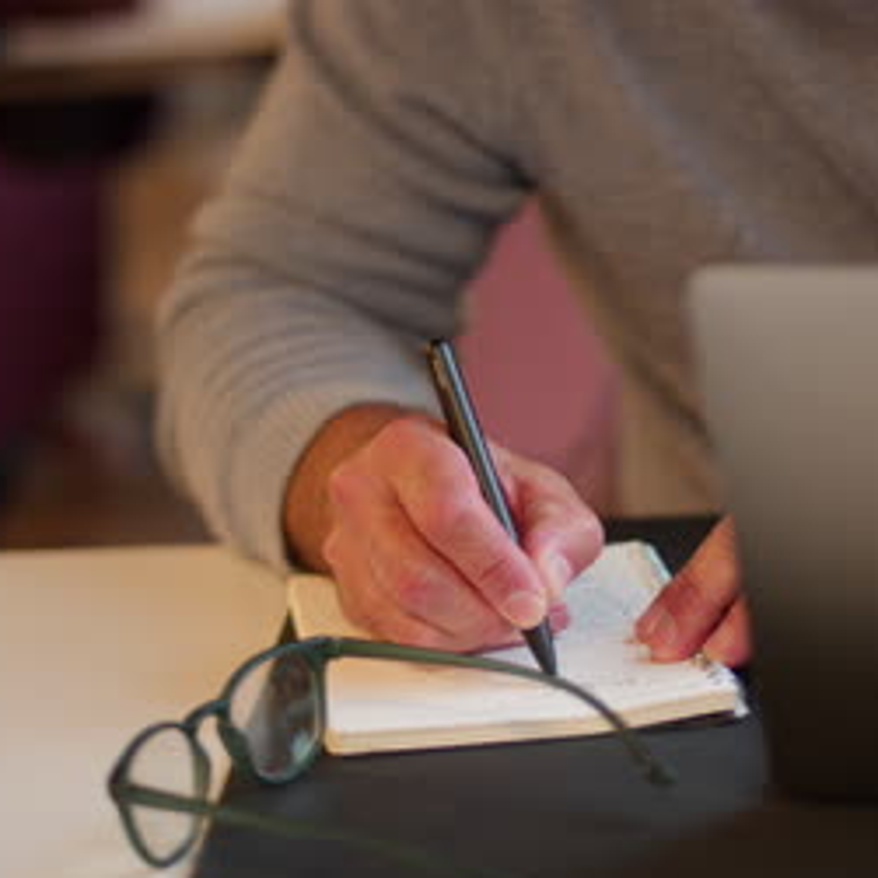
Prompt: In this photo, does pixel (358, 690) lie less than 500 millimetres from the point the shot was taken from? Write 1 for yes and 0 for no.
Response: 0

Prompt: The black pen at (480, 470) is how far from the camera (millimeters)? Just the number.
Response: 1173

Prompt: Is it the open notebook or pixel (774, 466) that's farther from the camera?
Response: open notebook

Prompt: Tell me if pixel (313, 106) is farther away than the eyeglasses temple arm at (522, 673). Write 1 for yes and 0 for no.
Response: 1

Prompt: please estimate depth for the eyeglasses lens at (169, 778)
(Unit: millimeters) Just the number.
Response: 1041

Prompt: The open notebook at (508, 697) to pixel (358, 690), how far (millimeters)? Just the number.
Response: 57

